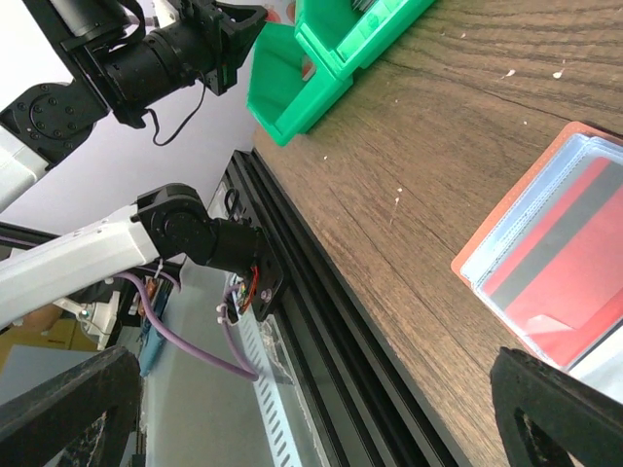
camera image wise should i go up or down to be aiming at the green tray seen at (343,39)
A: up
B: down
A
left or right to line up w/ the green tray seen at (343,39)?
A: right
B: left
A
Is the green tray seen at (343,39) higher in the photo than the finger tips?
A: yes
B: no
A
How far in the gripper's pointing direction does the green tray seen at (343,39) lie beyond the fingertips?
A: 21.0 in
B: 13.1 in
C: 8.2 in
B
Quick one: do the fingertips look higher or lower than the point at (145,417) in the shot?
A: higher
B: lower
A
